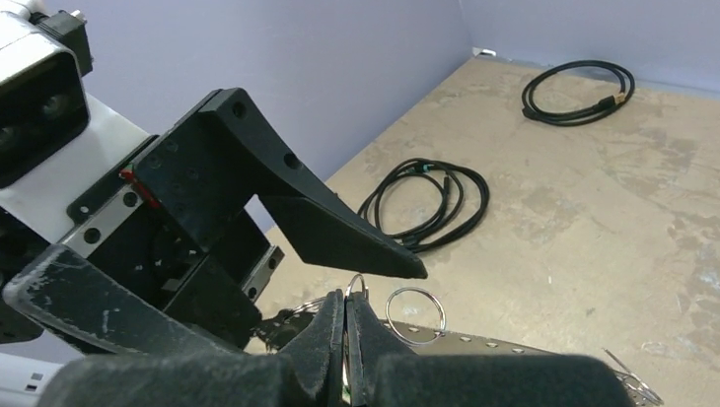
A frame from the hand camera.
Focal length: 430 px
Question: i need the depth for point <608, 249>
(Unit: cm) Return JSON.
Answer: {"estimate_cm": 46.5}

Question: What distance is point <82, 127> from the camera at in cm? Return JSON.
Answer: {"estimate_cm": 15.6}

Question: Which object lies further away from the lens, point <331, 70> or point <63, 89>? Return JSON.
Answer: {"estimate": "point <331, 70>"}

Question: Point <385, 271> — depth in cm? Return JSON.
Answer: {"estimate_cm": 19.5}

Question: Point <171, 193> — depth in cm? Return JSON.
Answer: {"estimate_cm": 17.1}

